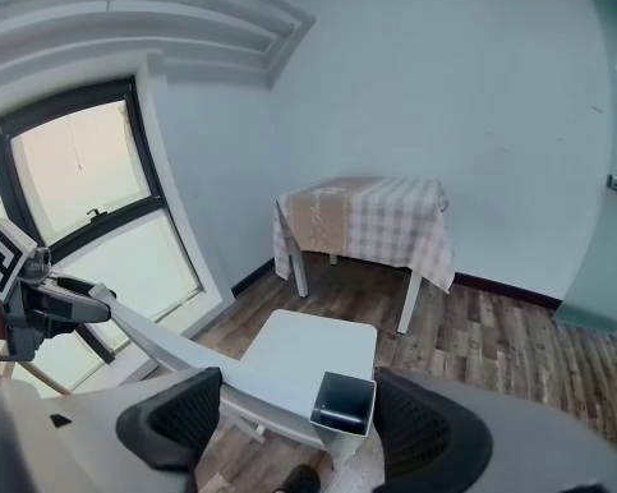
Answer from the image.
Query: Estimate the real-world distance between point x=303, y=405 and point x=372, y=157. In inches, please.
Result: approx 59.3 inches
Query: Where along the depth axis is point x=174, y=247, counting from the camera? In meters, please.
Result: Maybe 1.313 meters.
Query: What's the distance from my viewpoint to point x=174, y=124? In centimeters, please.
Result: Close to 91.1 centimeters.
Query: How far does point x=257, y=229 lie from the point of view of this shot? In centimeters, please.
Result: Depth: 160.8 centimeters.
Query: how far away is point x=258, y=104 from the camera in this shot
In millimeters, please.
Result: About 1409 millimeters.
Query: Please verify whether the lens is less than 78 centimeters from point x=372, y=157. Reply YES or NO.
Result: NO
